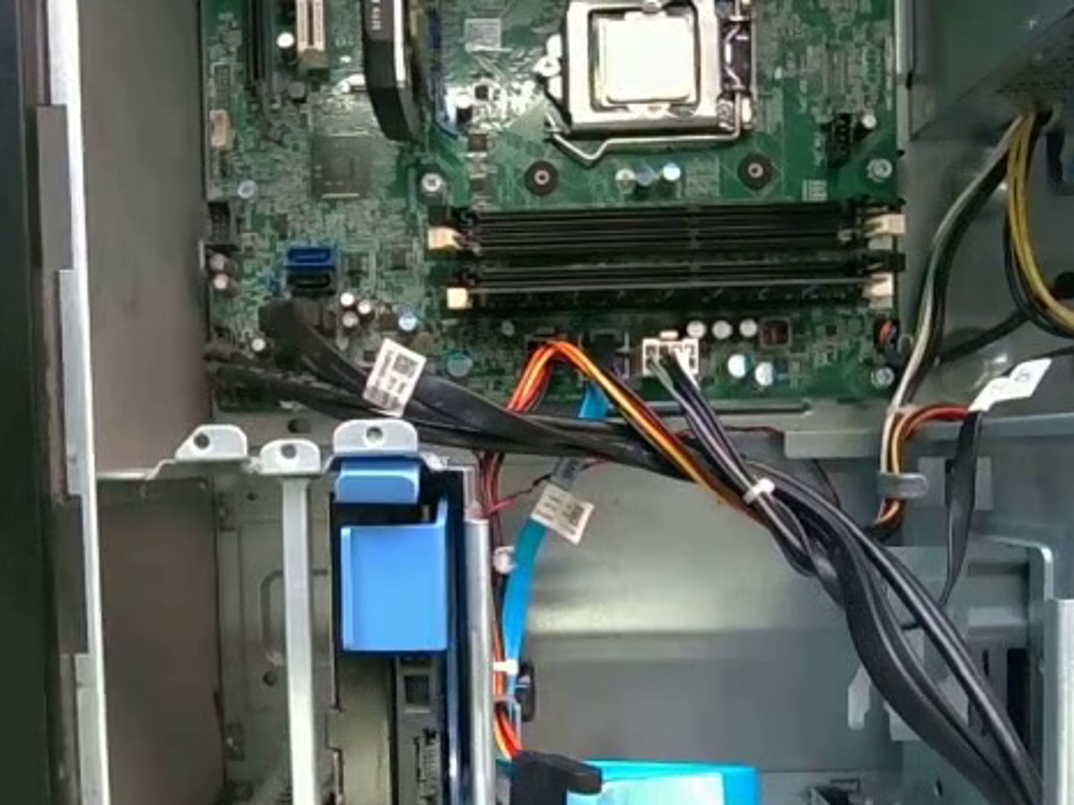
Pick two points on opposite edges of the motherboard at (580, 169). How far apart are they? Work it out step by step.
True span ≈ 24.4 cm
Edges: (206, 169), (897, 169)
Span in the image = 897 − 206 = 691 px
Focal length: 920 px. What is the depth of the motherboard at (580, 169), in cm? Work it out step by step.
Distance = focal length × true span / span in the image = 920 × 24.4 / 691 = 32.5 cm
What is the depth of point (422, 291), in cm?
32.5
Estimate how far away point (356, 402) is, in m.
0.27
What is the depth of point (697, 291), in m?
0.30
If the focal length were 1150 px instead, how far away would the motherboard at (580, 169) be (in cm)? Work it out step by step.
Distance = focal length × true span / span in the image = 1150 × 24.4 / 691 = 40.6 cm
